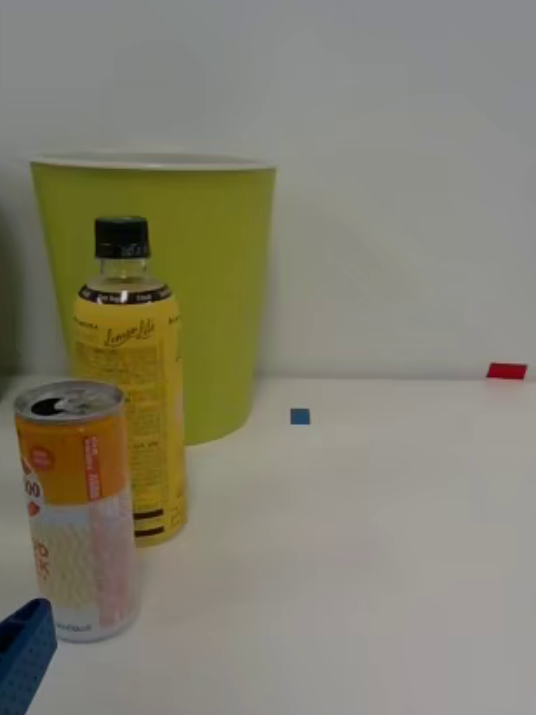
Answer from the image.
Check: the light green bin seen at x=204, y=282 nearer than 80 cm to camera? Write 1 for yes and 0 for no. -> 1
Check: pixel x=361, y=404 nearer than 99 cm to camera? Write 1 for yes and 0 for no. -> 1
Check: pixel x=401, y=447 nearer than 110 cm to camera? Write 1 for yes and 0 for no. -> 1
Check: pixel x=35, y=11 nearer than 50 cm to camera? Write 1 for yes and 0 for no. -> 0
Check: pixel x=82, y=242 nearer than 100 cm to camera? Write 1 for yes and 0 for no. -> 1
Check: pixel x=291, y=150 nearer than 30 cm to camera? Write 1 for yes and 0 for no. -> 0
